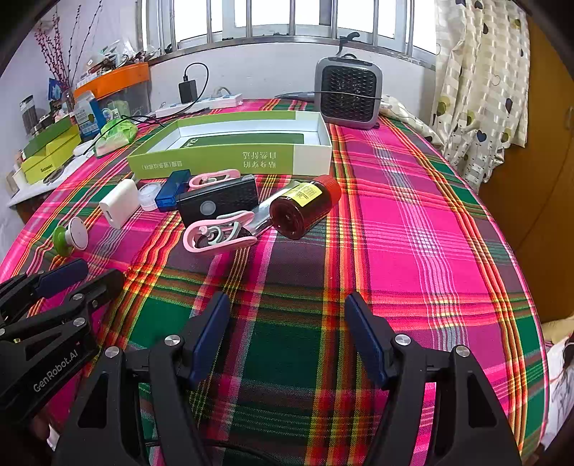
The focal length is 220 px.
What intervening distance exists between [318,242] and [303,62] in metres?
0.692

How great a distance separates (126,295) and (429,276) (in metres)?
0.215

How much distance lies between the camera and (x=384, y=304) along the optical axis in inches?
4.76

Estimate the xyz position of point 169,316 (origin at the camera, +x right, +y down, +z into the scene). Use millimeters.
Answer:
(-70, 46, 114)

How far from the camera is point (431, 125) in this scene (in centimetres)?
53.2

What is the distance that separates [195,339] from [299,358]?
54mm

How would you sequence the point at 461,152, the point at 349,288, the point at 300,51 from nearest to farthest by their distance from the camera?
the point at 349,288 → the point at 300,51 → the point at 461,152

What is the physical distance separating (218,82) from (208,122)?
1.513 feet

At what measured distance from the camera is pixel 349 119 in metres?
0.328

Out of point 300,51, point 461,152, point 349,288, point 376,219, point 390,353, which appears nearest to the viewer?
point 390,353

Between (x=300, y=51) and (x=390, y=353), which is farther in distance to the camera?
(x=300, y=51)

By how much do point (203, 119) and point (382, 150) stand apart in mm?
282

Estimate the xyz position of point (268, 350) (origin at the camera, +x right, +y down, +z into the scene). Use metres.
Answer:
(-0.009, 0.057, 0.104)

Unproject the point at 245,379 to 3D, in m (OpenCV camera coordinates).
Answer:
(-0.020, 0.069, 0.092)

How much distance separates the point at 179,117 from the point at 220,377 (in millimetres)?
582

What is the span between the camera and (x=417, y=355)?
62 mm

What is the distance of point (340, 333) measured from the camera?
0.360ft

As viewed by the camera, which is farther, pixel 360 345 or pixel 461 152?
pixel 461 152

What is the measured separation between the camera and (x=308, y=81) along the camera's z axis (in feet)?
1.923

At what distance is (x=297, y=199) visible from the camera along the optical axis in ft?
0.459

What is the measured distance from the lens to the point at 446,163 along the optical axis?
0.899 ft

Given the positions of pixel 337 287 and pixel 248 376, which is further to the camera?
pixel 337 287

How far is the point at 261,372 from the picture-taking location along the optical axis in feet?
0.313
